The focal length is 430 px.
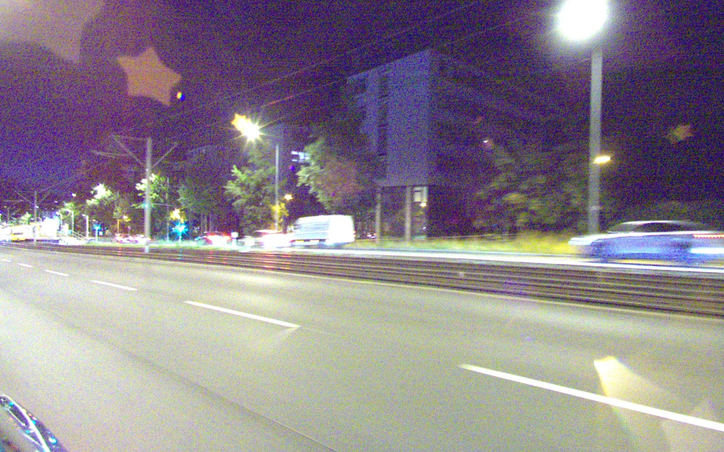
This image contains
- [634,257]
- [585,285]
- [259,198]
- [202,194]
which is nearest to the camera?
[585,285]

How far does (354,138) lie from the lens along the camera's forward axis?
36.3 meters

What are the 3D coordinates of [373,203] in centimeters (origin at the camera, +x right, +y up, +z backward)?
(108, 198, -3843)

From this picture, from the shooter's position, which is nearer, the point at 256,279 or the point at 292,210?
the point at 256,279

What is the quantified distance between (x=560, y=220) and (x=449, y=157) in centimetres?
1891

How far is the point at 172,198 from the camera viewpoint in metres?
69.8

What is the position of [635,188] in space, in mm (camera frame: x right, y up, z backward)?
(33747, 4527, -51557)

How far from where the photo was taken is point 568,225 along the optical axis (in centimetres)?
3232

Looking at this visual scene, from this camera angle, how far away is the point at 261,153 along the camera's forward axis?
48718 mm

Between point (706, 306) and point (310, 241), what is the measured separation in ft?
99.4

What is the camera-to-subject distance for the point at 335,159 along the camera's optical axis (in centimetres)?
3504

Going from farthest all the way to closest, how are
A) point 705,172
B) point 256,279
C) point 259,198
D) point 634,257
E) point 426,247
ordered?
point 259,198 → point 705,172 → point 426,247 → point 634,257 → point 256,279

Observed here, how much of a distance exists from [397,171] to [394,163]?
0.96 meters

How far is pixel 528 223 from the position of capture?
107 ft

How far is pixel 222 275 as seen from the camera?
12.1 metres

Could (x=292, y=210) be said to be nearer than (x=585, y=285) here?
No

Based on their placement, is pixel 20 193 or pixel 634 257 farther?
pixel 20 193

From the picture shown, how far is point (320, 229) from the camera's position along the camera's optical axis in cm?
3440

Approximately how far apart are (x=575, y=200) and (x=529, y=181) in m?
4.05

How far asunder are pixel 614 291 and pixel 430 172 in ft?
123

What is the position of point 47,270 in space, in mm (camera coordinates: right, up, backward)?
(-12096, -1683, -16759)

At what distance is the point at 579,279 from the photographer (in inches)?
379

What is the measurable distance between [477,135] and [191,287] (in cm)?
4616
